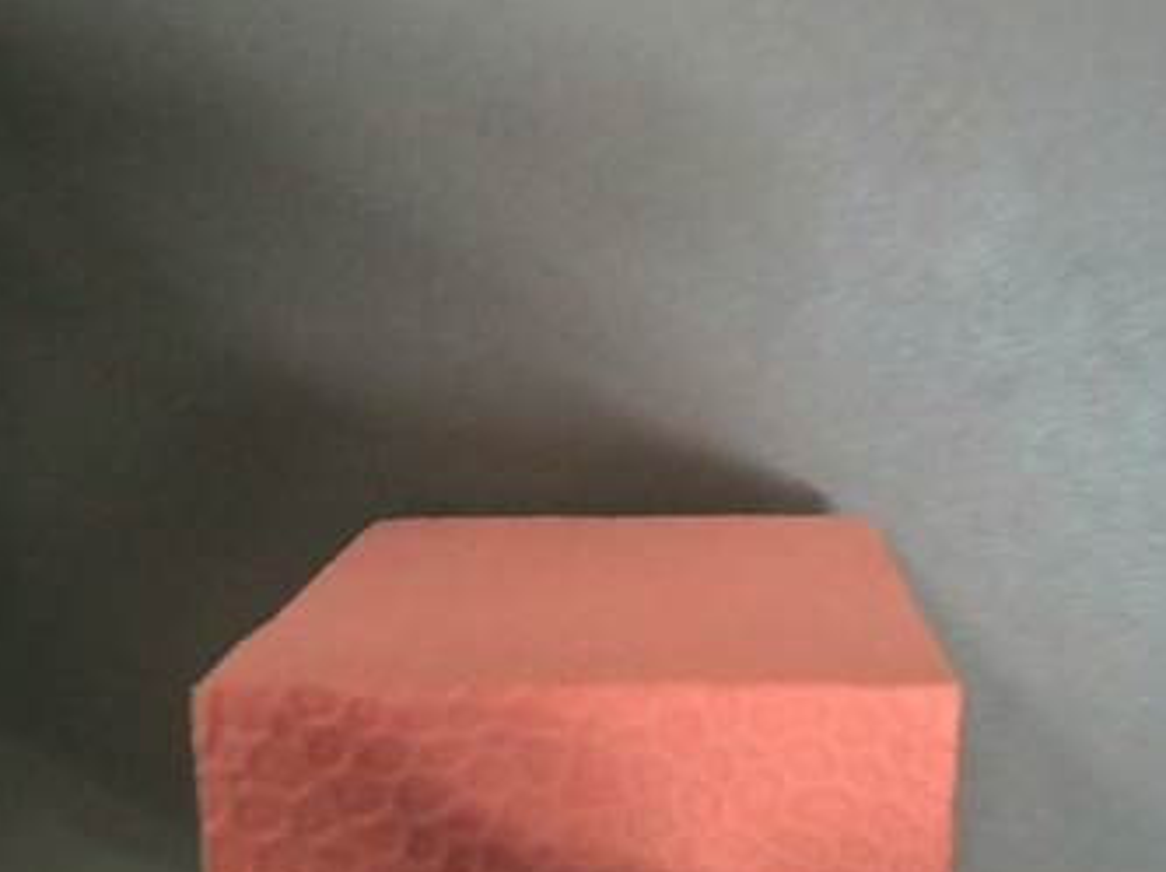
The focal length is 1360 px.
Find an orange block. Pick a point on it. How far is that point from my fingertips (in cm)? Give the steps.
Where the fingertips would meet: at (619, 859), depth ≈ 16.4 cm
Orange block: at (579, 796), depth ≈ 10.2 cm
Forward = object depth − fingertip depth = 10.2 − 16.4 = -6.2 cm
Right of the fingertips ≈ 0.1 cm
Down from the fingertips ≈ -2.7 cm
Distance = √(forward² + right² + down²) = √((-6.2)² + 0.1² + (-2.7)²) = 6.8 cm
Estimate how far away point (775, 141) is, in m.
0.165
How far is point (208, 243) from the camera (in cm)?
16.4
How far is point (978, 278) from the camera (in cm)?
16.8
